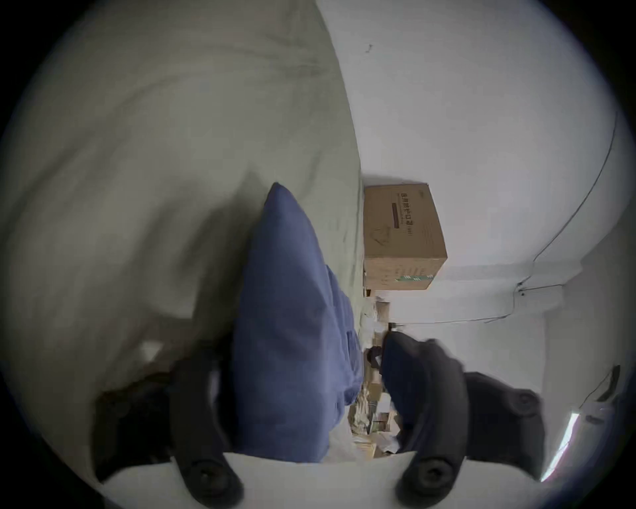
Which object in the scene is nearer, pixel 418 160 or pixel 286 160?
pixel 286 160

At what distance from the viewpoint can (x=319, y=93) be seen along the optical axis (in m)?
0.220

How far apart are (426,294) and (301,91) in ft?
10.252

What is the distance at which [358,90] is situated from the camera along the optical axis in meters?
0.698

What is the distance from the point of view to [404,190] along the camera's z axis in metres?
1.188

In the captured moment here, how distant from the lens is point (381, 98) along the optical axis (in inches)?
28.08

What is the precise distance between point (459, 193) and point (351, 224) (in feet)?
4.078

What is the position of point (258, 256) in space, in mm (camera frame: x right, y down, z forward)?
(-30, 1, 93)

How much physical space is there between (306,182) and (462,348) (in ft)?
12.177

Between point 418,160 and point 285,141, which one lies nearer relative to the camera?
point 285,141

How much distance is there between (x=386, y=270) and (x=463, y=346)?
285.3 cm

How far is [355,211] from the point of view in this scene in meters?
0.596

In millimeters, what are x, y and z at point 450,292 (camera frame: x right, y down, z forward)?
(2078, 587, 2461)

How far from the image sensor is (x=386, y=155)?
1.040m

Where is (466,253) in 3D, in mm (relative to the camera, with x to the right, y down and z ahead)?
(1731, -20, 1761)

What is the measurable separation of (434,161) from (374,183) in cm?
46.6

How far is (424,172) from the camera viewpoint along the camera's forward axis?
1.081 metres

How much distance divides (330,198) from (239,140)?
197 millimetres

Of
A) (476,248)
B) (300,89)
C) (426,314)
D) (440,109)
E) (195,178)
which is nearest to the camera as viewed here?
(195,178)

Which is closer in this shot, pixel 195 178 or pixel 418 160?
pixel 195 178

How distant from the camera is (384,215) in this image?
3.693ft

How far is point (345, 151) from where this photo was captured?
17.36 inches

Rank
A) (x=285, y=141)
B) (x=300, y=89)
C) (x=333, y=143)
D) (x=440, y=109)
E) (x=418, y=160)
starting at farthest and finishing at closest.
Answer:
1. (x=418, y=160)
2. (x=440, y=109)
3. (x=333, y=143)
4. (x=300, y=89)
5. (x=285, y=141)
